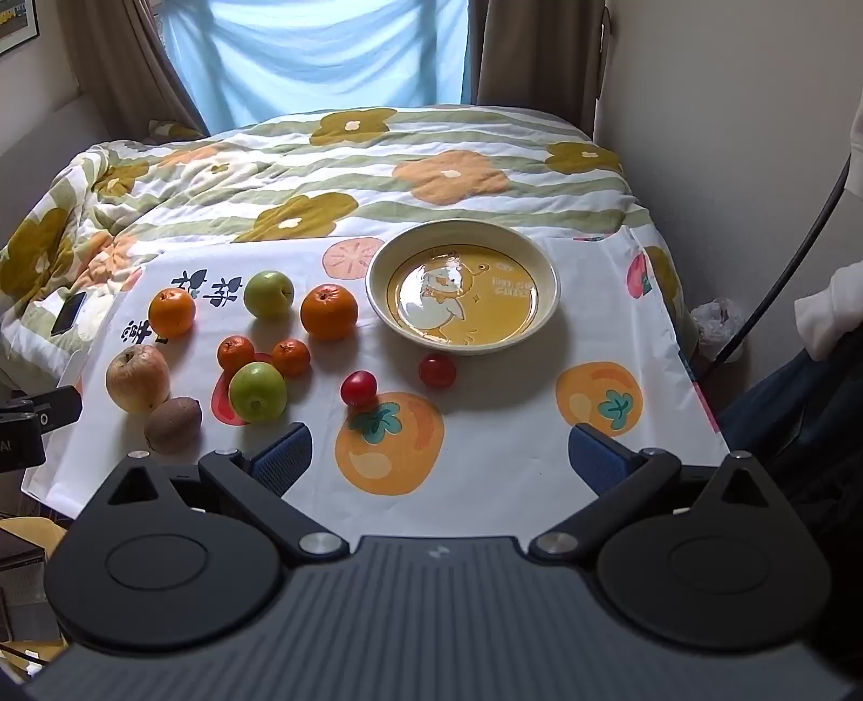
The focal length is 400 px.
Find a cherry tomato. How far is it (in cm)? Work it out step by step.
Position in the image: (436, 368)
Opposite edges: (418, 370), (456, 370)
Size in the image = 456 − 418 = 38 px
Real size ≈ 3.3 cm
Distance = focal length × real size ÷ size in the image = 400 × 3.3 ÷ 38 = 34.7 cm
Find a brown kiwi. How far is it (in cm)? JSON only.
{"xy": [172, 427], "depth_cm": 29.3}
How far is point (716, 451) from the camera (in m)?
0.25
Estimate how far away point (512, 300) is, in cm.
42.0
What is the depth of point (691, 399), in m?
0.28
